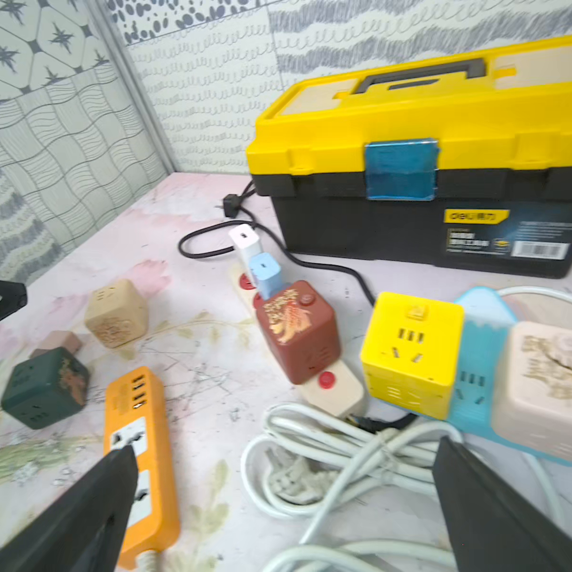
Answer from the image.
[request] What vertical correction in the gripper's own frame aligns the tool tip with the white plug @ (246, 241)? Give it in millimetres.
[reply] The gripper's vertical error to the white plug @ (246, 241), expressed in its own frame, is 39 millimetres down.
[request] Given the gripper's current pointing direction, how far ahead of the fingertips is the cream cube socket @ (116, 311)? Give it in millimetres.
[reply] Close to 276 millimetres.
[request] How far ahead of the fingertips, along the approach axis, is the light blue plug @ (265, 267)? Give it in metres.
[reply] 0.26 metres more.
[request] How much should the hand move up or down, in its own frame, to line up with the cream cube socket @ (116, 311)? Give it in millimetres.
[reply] It's 122 millimetres down in the gripper's frame.
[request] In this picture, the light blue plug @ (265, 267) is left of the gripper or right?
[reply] I'd say left.
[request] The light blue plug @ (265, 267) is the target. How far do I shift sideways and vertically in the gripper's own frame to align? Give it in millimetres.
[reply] The gripper should go 20 millimetres left and 57 millimetres down.
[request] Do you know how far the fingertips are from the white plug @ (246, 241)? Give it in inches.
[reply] 11 inches from the fingertips.
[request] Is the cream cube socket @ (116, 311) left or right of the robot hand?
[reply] That's left.
